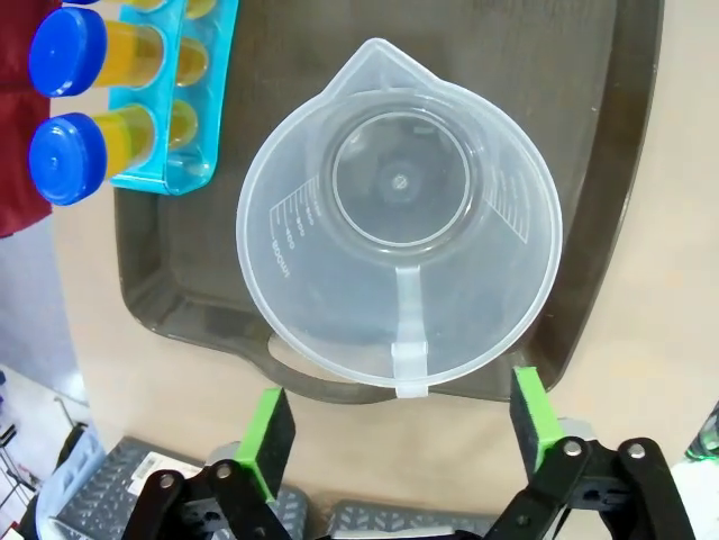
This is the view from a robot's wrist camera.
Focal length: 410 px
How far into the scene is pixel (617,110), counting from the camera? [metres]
0.180 metres from the camera.
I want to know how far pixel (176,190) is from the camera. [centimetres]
That's 18.4 centimetres.
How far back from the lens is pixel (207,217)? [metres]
About 0.238 metres.
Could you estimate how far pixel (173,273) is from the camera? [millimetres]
Somewhere near 257 millimetres.
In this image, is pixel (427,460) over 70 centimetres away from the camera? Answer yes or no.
No.
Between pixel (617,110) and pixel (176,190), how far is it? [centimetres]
It's about 23.5 centimetres.
